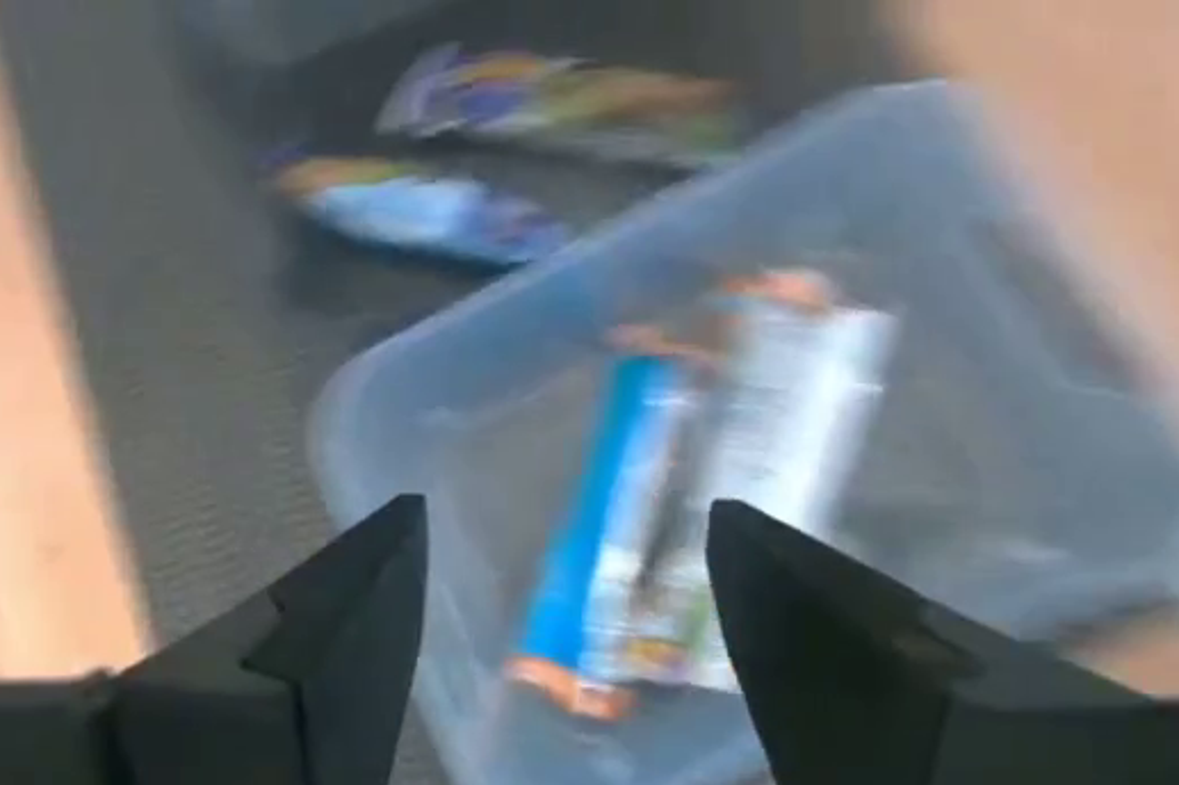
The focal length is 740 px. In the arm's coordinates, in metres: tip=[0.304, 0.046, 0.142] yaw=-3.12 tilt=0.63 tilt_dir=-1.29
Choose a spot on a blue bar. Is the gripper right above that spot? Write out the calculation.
Blue bar: pixel (605, 514)
Where the gripper would land: (615, 570)
Offset right in the picture ≈ -0.004 m
Offset up in the picture ≈ 0.017 m
Picture right, in the arm's axes = (cos(yaw), sin(yaw)) = (cos(-3.12), sin(-3.12)) = (-1.000, -0.022)
Picture up, in the arm's axes = (-sin(yaw), cos(yaw)) = (0.022, -1.000)
Move = offset right × picture right + offset up × picture up = -0.004 × (-1.000, -0.022) + 0.017 × (0.022, -1.000) = (0.004, -0.017) m
Target = tip + move = (0.304, 0.046) + (0.004, -0.017) = (0.308, 0.029) m
Distance to move = √(0.004² + (-0.017)²) = 0.017 m
Lined up (within 0.02 m)? 0.017 < 0.02, so yes
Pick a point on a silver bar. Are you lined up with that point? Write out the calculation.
Silver bar: pixel (771, 457)
Where the gripper would land: (615, 570)
Offset right in the picture ≈ 0.050 m
Offset up in the picture ≈ 0.035 m
Picture right, in the arm's axes = (cos(yaw), sin(yaw)) = (cos(-3.12), sin(-3.12)) = (-1.000, -0.022)
Picture up, in the arm's axes = (-sin(yaw), cos(yaw)) = (0.022, -1.000)
Move = offset right × picture right + offset up × picture up = 0.050 × (-1.000, -0.022) + 0.035 × (0.022, -1.000) = (-0.049, -0.036) m
Target = tip + move = (0.304, 0.046) + (-0.049, -0.036) = (0.255, 0.010) m
Distance to move = √((-0.049)² + (-0.036)²) = 0.061 m
Lined up (within 0.02 m)? 0.061 ≥ 0.02, so no
